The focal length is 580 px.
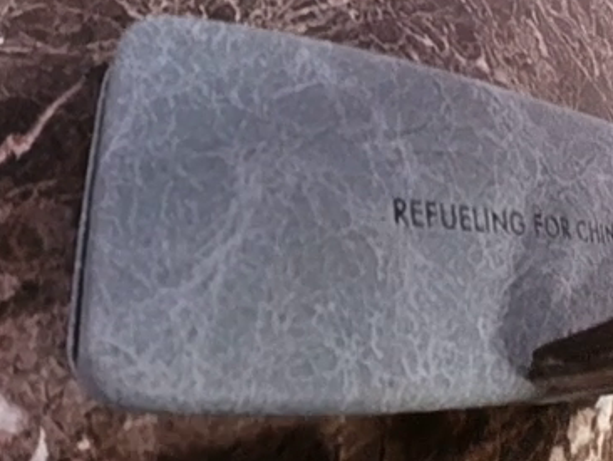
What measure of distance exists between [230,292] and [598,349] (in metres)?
0.060

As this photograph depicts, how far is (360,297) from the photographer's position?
8.8 cm

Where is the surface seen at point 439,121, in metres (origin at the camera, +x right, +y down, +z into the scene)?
(0.025, -0.020, 0.106)

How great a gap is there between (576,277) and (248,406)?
73mm

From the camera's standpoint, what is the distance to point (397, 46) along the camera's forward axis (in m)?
0.157

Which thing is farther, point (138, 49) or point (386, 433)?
point (386, 433)

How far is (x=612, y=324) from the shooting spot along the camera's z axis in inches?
3.36

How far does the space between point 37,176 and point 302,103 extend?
56mm

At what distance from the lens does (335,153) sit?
0.309 feet

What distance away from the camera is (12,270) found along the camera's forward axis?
10.0 cm

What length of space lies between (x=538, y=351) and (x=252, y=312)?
0.053 metres

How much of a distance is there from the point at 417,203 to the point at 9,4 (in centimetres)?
10.1

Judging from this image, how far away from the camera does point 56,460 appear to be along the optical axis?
0.094m

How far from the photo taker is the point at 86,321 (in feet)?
0.236

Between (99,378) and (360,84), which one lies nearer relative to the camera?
(99,378)

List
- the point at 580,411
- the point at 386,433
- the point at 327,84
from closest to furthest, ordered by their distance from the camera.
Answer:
the point at 327,84
the point at 386,433
the point at 580,411

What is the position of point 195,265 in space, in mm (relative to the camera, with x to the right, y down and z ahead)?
(-15, 5, 79)

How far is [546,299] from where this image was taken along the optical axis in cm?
10.5

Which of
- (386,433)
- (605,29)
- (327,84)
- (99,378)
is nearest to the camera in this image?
(99,378)

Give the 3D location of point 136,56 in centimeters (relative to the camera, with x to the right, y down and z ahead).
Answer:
(-2.7, -2.8, 8.5)

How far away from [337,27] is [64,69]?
0.073 m

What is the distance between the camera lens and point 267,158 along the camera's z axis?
0.292ft

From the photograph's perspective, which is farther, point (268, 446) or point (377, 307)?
point (268, 446)
